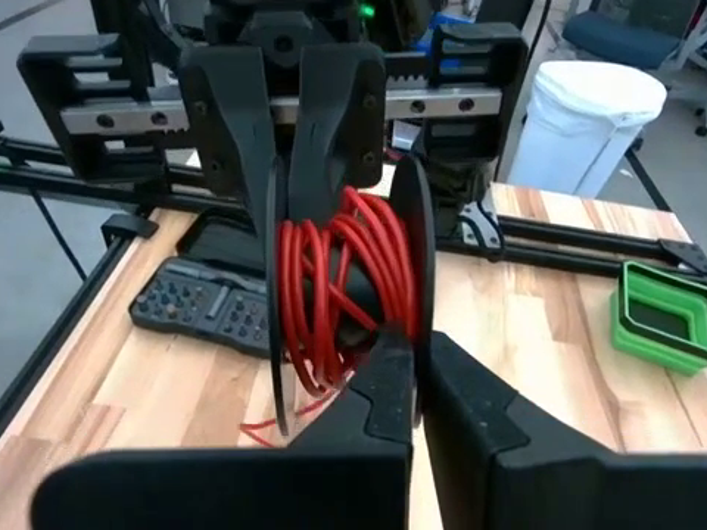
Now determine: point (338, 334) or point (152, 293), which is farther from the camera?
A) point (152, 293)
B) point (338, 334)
A) point (152, 293)
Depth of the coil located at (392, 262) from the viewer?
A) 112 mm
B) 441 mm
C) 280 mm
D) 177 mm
A) 112 mm
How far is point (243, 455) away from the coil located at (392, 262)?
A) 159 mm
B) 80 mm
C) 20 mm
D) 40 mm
B) 80 mm
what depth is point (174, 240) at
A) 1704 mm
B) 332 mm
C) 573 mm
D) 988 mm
C) 573 mm
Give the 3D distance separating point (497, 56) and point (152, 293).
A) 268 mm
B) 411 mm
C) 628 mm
B) 411 mm
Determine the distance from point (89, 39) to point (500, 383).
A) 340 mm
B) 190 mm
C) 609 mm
B) 190 mm
